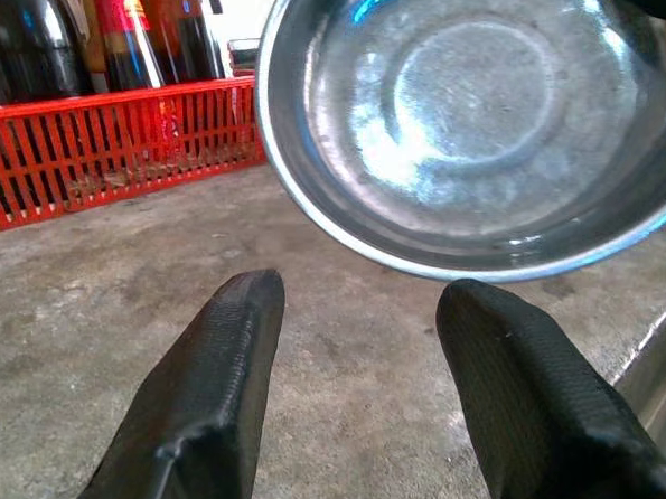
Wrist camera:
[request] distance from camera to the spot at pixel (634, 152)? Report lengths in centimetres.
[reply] approximately 13.9 centimetres
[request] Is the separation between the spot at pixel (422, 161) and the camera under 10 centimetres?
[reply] no
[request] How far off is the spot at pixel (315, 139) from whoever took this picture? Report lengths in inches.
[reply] approximately 6.5 inches
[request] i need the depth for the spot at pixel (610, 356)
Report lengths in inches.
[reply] approximately 7.1 inches
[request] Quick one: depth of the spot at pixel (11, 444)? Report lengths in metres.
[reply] approximately 0.154 metres
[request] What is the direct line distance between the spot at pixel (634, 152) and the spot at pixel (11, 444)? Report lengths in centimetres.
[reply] approximately 22.4 centimetres
